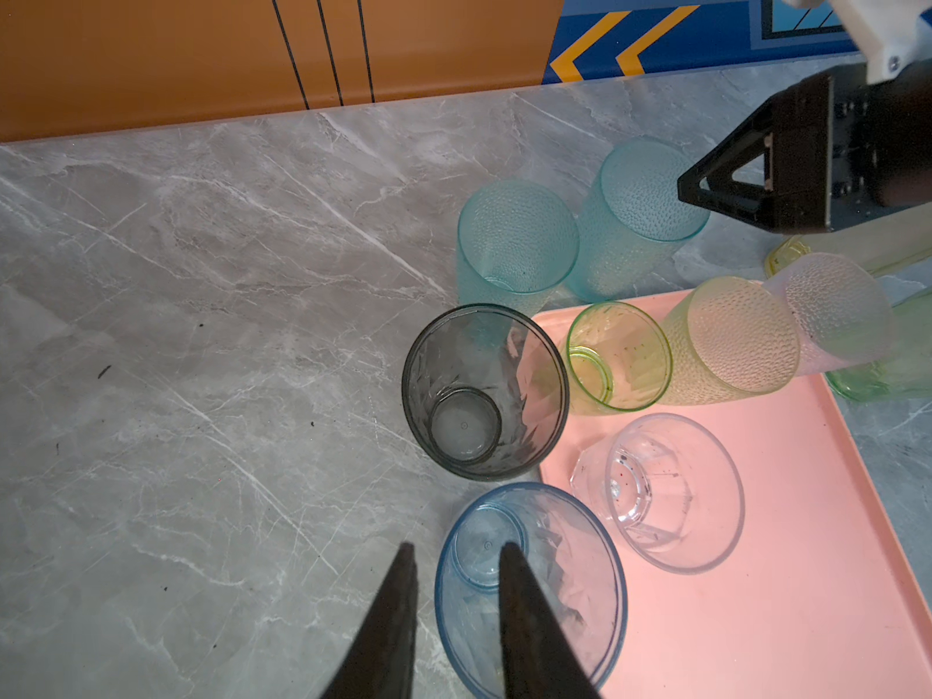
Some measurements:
Which vertical adjustment, up or down in the camera picture, aims the jaws straight at the tray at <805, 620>?
Down.
Which vertical adjustment, up or down in the camera picture, aims the jaws straight at the pale blue tumbler at <518, 234>?
Up.
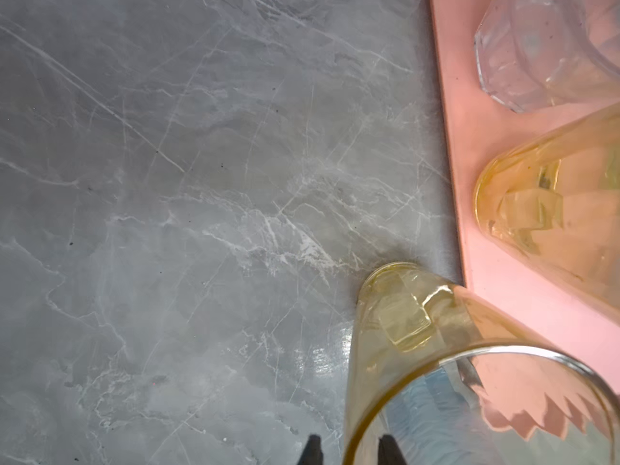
Which vertical adjustment, up or down in the camera picture, aims the jaws straight at the salmon-pink rectangular plastic tray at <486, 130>?
Up.
